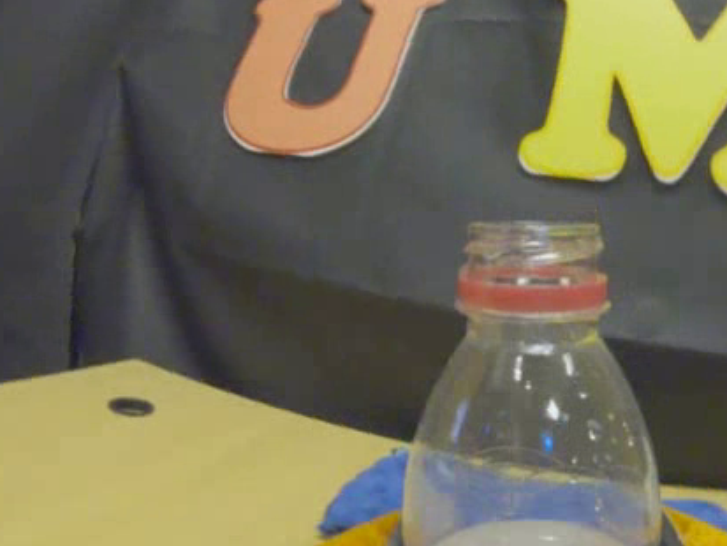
Question: Give the depth of the spot at pixel column 453, row 44 relative to the camera. (in mm)
Answer: 677 mm

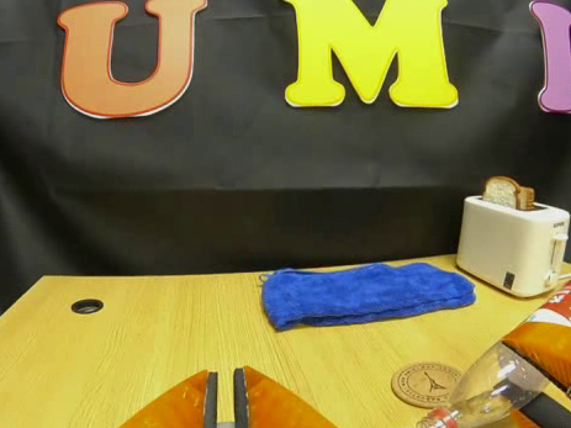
Question: Give the depth of the spot at pixel column 435, row 337 relative to the camera. (in mm)
Answer: 490 mm

